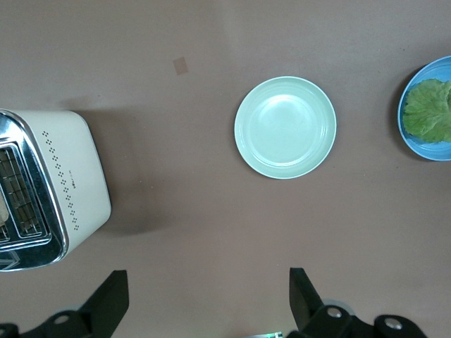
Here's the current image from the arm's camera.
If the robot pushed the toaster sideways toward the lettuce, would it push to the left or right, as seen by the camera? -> right
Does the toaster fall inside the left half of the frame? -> yes
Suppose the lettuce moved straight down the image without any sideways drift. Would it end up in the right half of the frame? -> yes
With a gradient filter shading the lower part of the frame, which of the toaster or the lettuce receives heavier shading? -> the toaster
